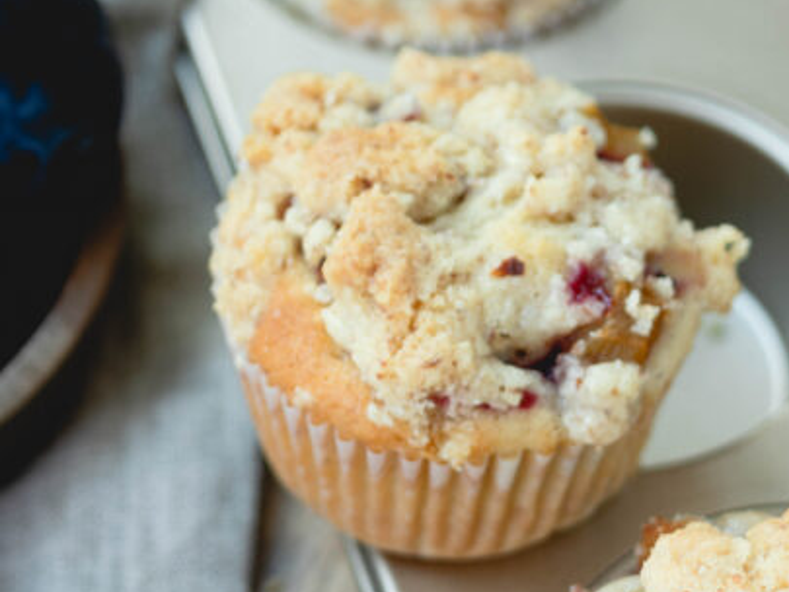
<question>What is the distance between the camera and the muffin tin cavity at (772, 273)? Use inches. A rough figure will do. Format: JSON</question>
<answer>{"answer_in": 14}</answer>
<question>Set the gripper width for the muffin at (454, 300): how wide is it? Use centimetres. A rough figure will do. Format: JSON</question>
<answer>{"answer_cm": 6}</answer>
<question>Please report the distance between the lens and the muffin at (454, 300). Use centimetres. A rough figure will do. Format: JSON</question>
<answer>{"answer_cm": 26}</answer>
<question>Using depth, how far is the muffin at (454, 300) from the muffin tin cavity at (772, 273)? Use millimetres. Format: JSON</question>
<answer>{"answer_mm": 105}</answer>
